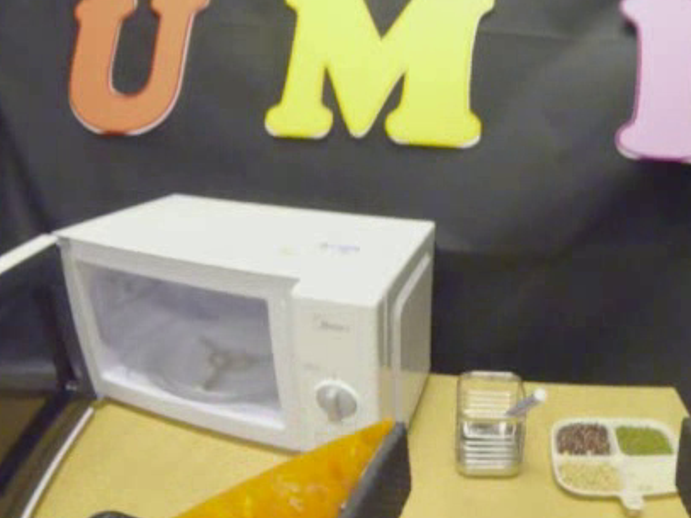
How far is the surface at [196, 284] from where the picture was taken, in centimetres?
56.5 centimetres.
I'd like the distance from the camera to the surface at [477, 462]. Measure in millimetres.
565 millimetres.
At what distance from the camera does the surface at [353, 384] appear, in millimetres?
501 millimetres.
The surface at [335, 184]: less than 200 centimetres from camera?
Yes.
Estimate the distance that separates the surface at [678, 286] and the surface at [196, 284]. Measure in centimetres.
70.9 centimetres.
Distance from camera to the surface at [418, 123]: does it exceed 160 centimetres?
No.
